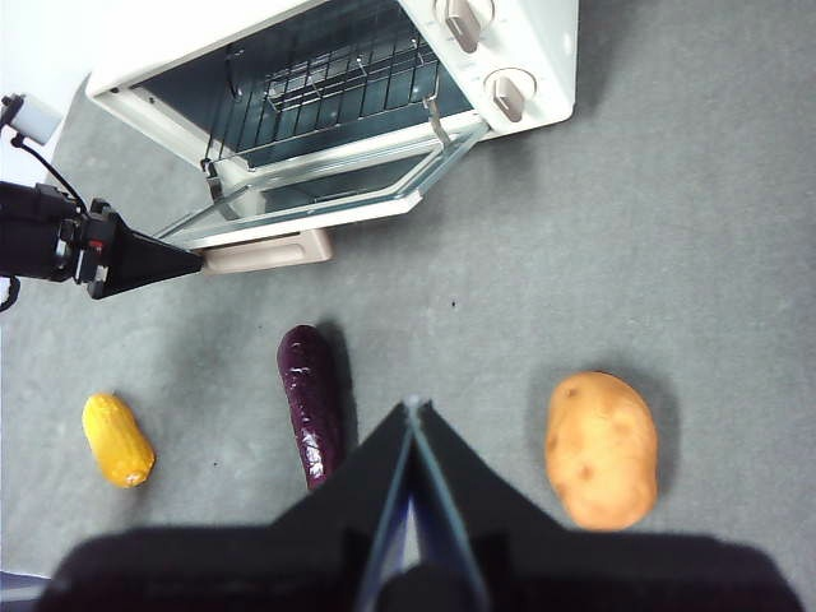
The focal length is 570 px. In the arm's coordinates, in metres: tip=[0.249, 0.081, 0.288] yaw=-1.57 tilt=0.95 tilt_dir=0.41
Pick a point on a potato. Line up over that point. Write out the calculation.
Potato: pixel (602, 434)
Where the gripper would land: (622, 524)
Gap right in the image ~ -0.001 m
Gap up in the image ~ 0.047 m
Image right, in the arm's axes = (cos(yaw), sin(yaw)) = (cos(-1.57), sin(-1.57)) = (0.001, -1.000)
Image up, in the arm's axes = (-sin(yaw), cos(yaw)) = (1.000, 0.001)
Move = gap right * image right + gap up * image up = -0.001 * (0.001, -1.000) + 0.047 * (1.000, 0.001) = (0.047, 0.001) m
Target = tip + move = (0.249, 0.081) + (0.047, 0.001) = (0.296, 0.082) m
Length of the move = sqrt(0.047**2 + 0.001**2) = 0.047 m
Lined up before moving (within 0.02 m)? 0.047 >= 0.02, so no
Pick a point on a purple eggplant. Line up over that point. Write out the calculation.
Purple eggplant: pixel (304, 353)
Where the gripper would land: (622, 524)
Gap right in the image ~ -0.246 m
Gap up in the image ~ 0.149 m
Image right, in the arm's axes = (cos(yaw), sin(yaw)) = (cos(-1.57), sin(-1.57)) = (0.001, -1.000)
Image up, in the arm's axes = (-sin(yaw), cos(yaw)) = (1.000, 0.001)
Move = gap right * image right + gap up * image up = -0.246 * (0.001, -1.000) + 0.149 * (1.000, 0.001) = (0.149, 0.246) m
Target = tip + move = (0.249, 0.081) + (0.149, 0.246) = (0.398, 0.327) m
Length of the move = sqrt(0.149**2 + 0.246**2) = 0.288 m
Lined up before moving (within 0.02 m)? 0.288 >= 0.02, so no
